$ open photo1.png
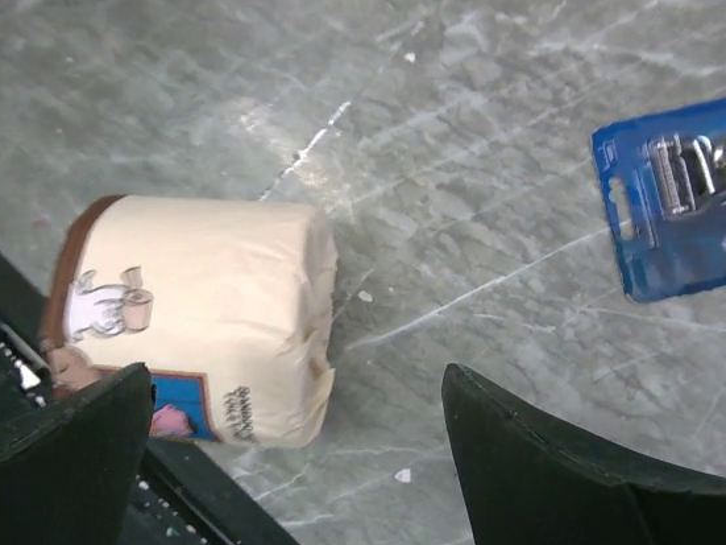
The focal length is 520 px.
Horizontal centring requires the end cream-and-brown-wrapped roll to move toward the right.
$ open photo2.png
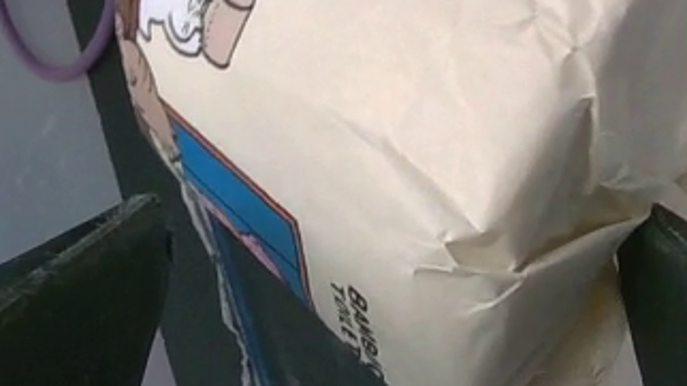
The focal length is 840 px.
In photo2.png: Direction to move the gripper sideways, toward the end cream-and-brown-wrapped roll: right.
